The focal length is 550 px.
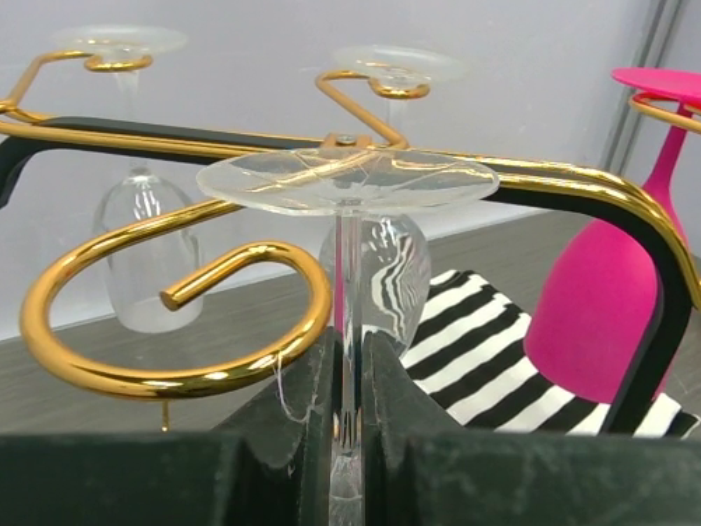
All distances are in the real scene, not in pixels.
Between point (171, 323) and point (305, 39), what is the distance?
0.305 meters

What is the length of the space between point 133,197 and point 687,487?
1.137 feet

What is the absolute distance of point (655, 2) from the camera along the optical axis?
0.717m

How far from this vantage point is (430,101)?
63.4cm

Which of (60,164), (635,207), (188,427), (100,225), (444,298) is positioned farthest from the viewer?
(444,298)

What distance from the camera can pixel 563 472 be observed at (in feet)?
0.108

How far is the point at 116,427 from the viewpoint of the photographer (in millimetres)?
425

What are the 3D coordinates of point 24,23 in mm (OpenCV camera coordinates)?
(-246, -181, 416)

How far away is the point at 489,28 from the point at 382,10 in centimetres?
14.4

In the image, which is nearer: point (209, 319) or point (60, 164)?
point (60, 164)

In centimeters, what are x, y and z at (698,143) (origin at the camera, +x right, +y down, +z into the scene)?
(46.5, -16.0, 73.0)

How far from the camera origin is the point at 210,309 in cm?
55.8

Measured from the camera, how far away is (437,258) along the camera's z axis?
668mm

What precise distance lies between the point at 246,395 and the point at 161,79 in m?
0.284

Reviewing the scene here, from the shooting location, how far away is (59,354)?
0.085 meters

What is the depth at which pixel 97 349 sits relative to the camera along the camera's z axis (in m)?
0.500

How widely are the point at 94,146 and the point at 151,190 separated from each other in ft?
0.478

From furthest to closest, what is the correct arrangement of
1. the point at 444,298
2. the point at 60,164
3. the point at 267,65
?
the point at 444,298 > the point at 267,65 > the point at 60,164

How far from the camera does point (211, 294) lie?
0.581 m

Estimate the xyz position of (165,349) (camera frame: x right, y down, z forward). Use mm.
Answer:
(-171, 80, 505)

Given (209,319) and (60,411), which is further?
(209,319)

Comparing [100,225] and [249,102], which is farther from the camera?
[249,102]

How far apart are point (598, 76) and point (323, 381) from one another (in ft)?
2.546
